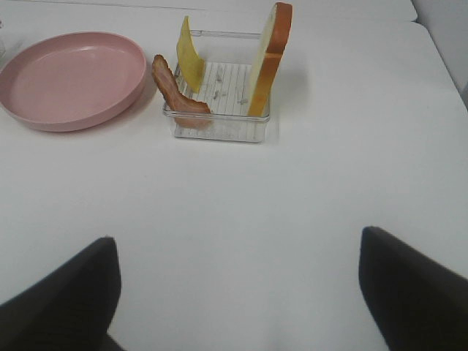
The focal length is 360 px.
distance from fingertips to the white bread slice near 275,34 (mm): 349
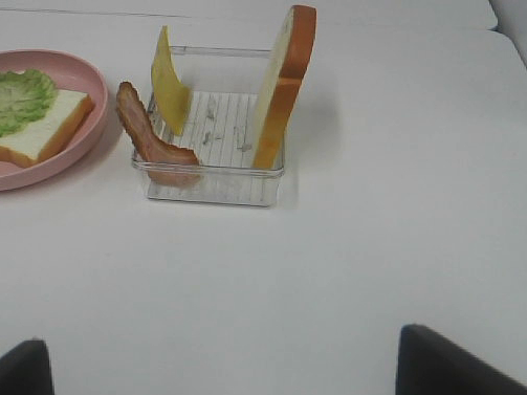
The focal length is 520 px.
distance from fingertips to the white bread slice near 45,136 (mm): 438
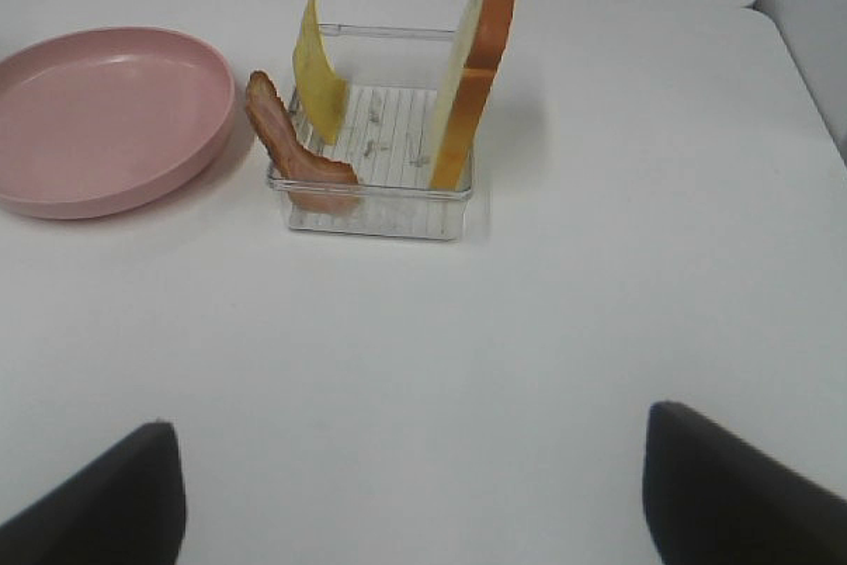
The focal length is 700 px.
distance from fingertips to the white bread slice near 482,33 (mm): 349
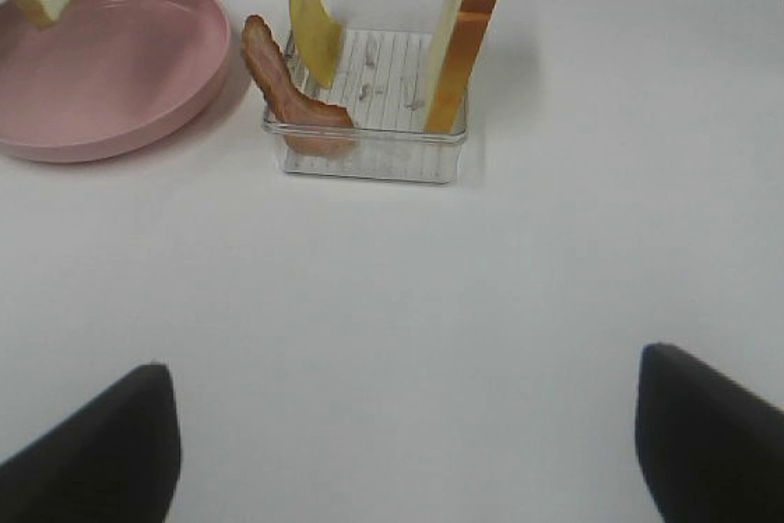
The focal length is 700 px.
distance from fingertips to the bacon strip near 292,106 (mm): 360
